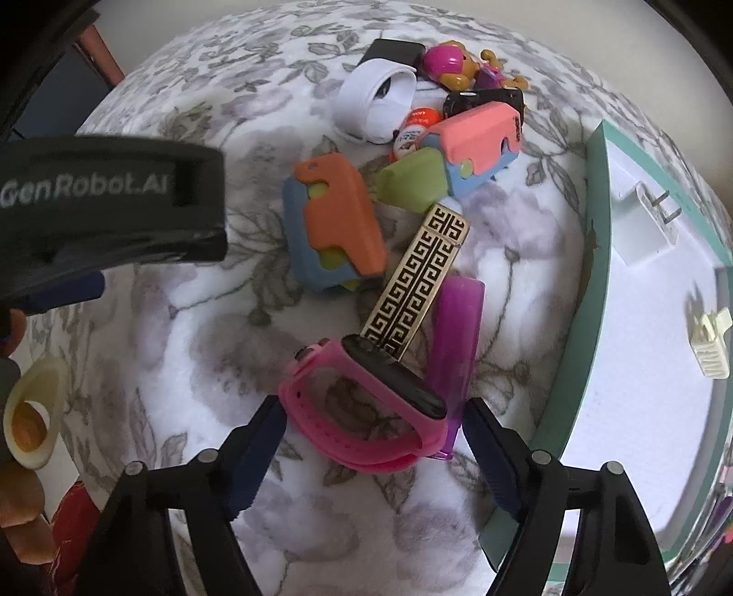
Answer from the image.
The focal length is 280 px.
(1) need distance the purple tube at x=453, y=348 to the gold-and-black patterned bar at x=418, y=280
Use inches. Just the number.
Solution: 1.3
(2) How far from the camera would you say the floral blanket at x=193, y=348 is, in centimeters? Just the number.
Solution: 13.2
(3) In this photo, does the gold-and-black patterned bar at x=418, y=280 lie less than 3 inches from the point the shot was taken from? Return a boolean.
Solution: False
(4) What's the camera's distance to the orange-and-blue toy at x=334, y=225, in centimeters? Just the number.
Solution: 11.6
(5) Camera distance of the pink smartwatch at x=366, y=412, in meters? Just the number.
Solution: 0.123
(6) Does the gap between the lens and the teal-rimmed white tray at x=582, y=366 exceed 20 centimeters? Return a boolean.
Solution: False
